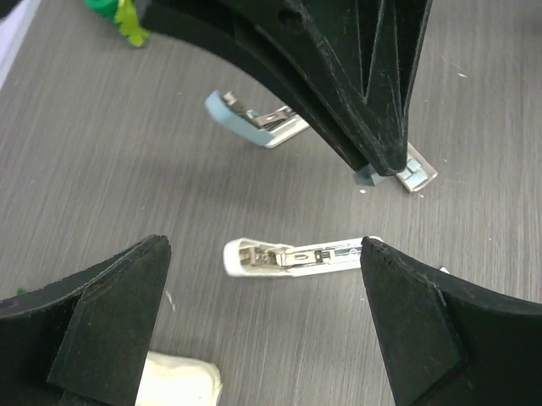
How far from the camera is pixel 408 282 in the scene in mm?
99

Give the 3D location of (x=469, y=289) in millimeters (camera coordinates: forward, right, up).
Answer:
(88, 53, -23)

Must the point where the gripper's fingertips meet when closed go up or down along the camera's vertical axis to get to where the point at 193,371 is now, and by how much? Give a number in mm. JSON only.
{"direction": "down", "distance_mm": 129}

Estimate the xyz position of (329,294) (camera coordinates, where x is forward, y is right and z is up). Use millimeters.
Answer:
(340, 59, -92)

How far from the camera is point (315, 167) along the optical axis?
379mm

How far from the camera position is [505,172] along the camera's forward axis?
35.1 cm

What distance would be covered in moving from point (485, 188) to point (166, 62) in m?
0.418

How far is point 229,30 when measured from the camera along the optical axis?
125mm

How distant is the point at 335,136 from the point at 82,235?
0.356m

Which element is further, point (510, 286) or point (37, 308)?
point (510, 286)

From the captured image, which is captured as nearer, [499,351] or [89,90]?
[499,351]

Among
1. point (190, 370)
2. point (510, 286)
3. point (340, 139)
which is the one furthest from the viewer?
point (510, 286)

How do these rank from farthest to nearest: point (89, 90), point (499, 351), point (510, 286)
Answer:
1. point (89, 90)
2. point (510, 286)
3. point (499, 351)

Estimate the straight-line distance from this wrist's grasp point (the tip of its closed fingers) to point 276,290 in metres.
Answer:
0.211

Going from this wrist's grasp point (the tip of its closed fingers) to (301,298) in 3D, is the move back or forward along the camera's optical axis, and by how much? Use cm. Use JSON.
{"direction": "forward", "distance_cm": 19.3}

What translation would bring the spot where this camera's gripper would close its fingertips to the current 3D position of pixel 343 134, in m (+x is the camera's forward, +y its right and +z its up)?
(0.001, 0.036, 0.050)

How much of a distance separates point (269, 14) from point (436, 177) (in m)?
0.312

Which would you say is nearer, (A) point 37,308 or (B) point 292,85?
(A) point 37,308

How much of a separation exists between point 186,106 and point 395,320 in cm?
38.2

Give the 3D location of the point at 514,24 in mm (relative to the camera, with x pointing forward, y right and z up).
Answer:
(396, 292, 218)

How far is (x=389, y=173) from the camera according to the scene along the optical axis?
0.480 feet

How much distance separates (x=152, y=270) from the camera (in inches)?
5.03

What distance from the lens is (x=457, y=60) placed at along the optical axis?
39.2 cm

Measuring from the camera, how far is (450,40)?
1.314 feet

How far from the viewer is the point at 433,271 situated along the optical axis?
102 millimetres

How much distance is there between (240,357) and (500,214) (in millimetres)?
305

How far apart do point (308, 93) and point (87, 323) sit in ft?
0.376
